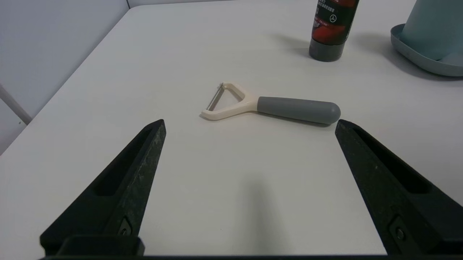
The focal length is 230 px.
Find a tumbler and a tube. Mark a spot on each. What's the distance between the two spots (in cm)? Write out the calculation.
Tumbler: pixel (434, 30), depth ≈ 28.9 cm
Tube: pixel (334, 28), depth ≈ 29.5 cm
Offset across the image ≈ 12.3 cm
Depth offset = 29.5 - 28.9 = 0.6 cm
Straight-line distance = √(offset across the image² + depth offset²) = √(12.3² + 0.6²) = 12.3 cm
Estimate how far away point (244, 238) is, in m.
0.167
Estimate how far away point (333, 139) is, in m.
0.229
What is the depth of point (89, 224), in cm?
6.4
